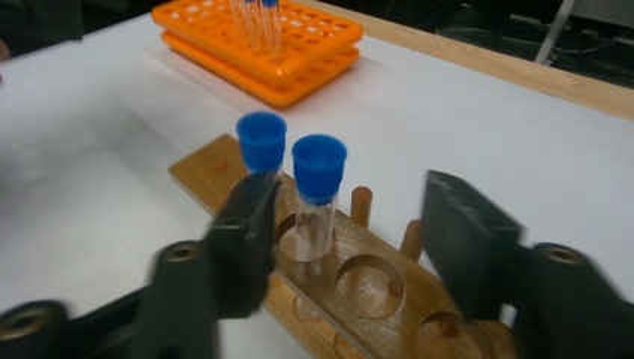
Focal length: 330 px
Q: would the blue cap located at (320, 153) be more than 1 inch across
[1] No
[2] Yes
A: 1
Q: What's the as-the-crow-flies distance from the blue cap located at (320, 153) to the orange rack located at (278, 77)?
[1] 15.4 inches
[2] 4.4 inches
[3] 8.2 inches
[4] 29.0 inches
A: 3
